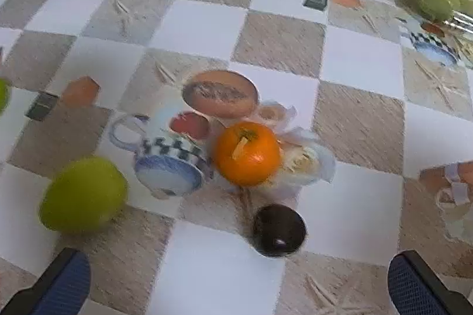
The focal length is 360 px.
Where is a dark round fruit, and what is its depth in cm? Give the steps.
Location: (278, 229)
Opposite edges: (250, 223), (305, 239)
Apparent size = sqrt((305 - 250)**2 + (239 - 223)**2) = 57 px
Real size ~ 3.1 cm
Depth = focal length * real size / apparent size = 360 * 3.1 / 57 = 19.6 cm
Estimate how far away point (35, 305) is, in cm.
7.2
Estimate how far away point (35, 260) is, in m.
0.187
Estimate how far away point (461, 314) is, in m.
0.071
